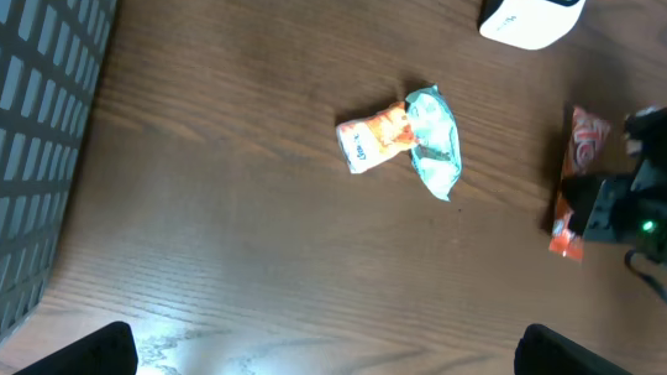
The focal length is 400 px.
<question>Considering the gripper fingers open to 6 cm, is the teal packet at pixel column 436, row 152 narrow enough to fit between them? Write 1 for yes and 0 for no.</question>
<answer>1</answer>
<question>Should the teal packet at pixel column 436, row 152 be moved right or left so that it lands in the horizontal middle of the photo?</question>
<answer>left</answer>
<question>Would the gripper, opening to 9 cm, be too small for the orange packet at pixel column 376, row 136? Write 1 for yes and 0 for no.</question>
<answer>0</answer>
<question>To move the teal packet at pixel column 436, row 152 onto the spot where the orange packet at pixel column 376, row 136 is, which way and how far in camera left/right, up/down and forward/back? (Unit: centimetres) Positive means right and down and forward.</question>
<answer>(-6.4, -1.4, -1.5)</answer>
